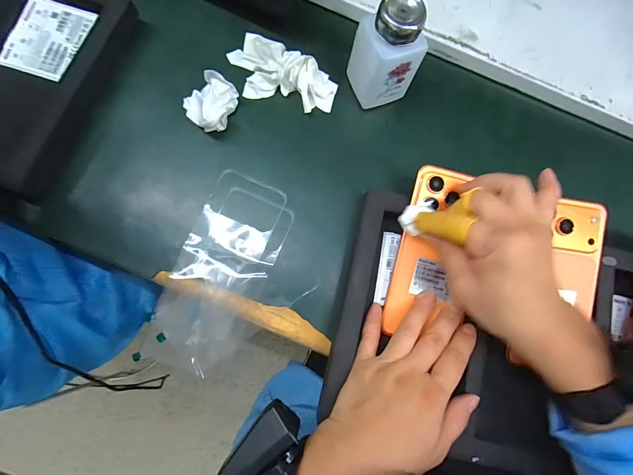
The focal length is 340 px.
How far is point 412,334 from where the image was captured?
0.952ft

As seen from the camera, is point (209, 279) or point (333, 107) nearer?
point (209, 279)

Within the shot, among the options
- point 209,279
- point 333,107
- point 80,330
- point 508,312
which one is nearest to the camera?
point 508,312

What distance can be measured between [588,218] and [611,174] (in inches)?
4.32

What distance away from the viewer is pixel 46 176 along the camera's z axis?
1.050 feet

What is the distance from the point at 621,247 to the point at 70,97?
57.3cm

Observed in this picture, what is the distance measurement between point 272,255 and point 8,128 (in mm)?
276

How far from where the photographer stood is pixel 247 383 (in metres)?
0.964

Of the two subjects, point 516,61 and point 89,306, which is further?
point 89,306

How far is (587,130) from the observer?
38.1 cm

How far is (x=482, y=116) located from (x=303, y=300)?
0.946 feet

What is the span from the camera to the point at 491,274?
0.791 feet

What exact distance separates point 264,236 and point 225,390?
79.3cm

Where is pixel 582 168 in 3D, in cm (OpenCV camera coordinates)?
(30.0, -7.8, 38.7)

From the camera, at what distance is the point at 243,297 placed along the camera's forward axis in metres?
0.332

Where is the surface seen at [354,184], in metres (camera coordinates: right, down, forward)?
(0.039, -0.055, 0.355)

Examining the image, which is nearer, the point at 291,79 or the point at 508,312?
the point at 508,312

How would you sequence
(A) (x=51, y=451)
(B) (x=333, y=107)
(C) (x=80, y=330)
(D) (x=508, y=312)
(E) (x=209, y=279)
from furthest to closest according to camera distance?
(A) (x=51, y=451)
(C) (x=80, y=330)
(B) (x=333, y=107)
(E) (x=209, y=279)
(D) (x=508, y=312)

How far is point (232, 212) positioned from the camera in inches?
13.69

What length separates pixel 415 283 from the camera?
0.320 metres

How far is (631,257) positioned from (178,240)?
0.451 metres

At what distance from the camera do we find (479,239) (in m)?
0.246

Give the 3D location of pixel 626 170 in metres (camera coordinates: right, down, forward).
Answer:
(0.349, -0.075, 0.386)
